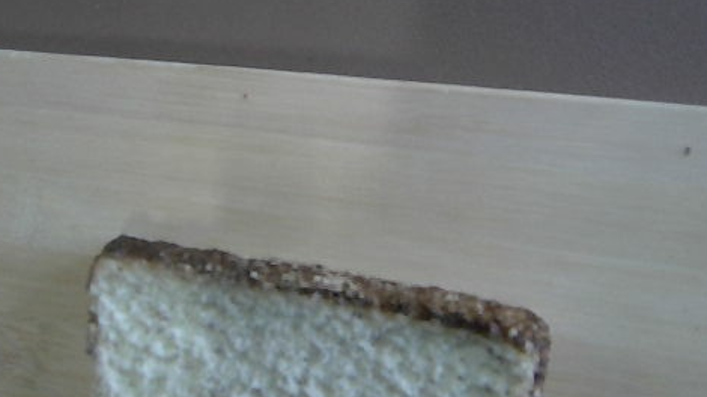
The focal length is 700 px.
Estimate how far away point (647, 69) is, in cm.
16.9
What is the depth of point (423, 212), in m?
0.169
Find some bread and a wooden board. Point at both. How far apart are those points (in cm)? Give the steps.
Bread: at (224, 354), depth ≈ 16.2 cm
Wooden board: at (673, 235), depth ≈ 15.4 cm
Gap in the image plane ≈ 10.5 cm
Depth gap = 16.2 - 15.4 = 0.8 cm
Total distance = √(gap in the image plane² + depth gap²) = √(10.5² + 0.8²) = 10.5 cm
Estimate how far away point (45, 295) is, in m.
0.193
